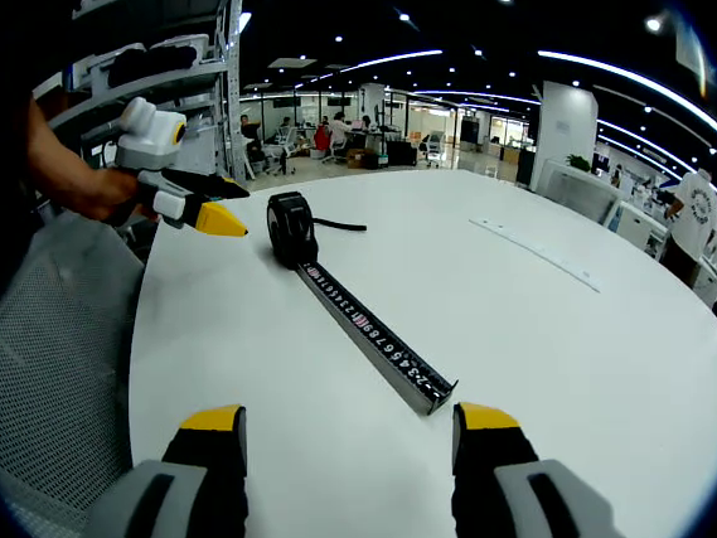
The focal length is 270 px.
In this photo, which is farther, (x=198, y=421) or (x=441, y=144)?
(x=441, y=144)

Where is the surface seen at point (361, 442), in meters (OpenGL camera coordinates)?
(0.002, -0.112, -0.147)

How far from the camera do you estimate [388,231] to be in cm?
42.9

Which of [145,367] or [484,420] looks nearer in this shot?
[484,420]

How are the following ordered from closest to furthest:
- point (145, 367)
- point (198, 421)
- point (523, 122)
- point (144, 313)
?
point (198, 421), point (145, 367), point (144, 313), point (523, 122)

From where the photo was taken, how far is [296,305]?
26.6 centimetres

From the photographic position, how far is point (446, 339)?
0.753ft

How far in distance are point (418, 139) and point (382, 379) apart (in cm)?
615.7

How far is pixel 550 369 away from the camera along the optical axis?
190 millimetres

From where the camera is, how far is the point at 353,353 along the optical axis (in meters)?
0.214

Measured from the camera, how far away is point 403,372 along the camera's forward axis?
7.25 inches

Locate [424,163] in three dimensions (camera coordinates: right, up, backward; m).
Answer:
(1.328, 2.151, -5.011)

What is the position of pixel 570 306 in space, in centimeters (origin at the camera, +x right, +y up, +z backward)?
(28.0, -4.6, -26.9)

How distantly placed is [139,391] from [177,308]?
0.117 m

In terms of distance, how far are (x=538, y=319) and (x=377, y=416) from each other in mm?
215

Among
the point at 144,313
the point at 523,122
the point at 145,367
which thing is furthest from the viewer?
the point at 523,122

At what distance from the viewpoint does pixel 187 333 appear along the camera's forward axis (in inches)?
8.69

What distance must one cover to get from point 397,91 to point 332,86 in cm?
157.1

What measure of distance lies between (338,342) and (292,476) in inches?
4.81

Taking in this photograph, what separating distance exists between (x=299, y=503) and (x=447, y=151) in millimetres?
6276

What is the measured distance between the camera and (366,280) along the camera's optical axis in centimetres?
30.7

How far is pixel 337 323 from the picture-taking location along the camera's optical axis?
24.5cm

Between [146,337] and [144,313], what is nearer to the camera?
[146,337]
